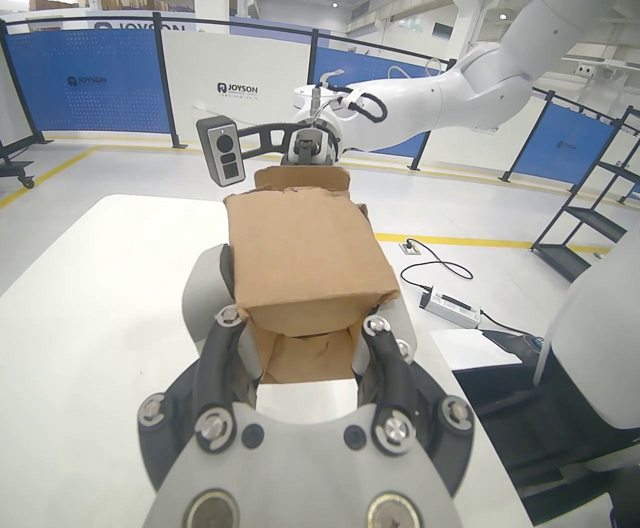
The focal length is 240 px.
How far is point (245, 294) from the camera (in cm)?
8.8
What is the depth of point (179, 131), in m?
2.569
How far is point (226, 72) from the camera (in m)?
2.257
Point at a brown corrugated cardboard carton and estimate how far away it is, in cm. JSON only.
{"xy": [312, 268], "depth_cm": 9.5}
